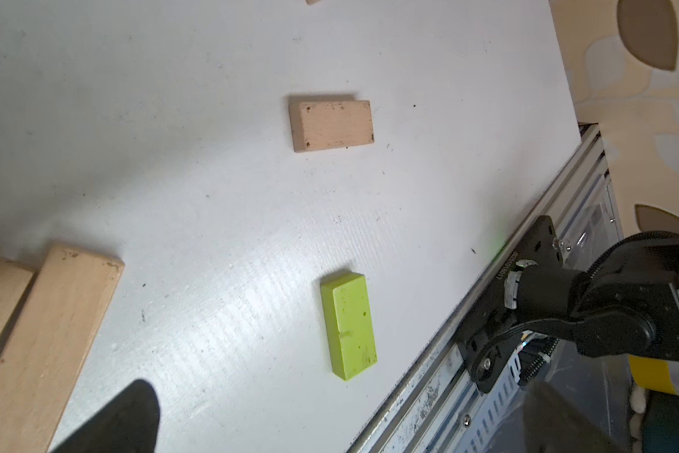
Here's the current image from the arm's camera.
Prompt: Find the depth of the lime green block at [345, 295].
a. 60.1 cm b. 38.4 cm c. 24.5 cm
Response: c

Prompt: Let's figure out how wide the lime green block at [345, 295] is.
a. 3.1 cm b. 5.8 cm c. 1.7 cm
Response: a

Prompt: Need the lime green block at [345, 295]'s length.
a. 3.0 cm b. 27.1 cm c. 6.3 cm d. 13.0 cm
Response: c

